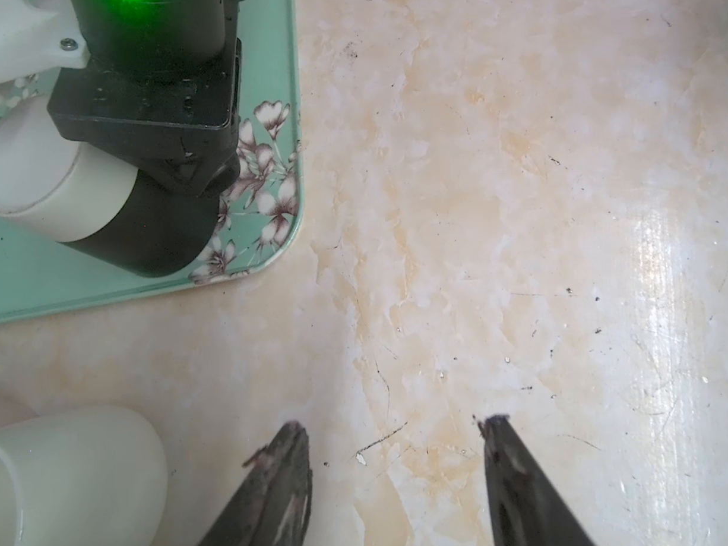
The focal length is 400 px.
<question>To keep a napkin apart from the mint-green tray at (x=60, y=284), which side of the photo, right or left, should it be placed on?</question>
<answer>right</answer>
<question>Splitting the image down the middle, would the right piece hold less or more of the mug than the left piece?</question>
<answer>less</answer>
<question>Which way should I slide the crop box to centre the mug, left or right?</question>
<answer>left</answer>
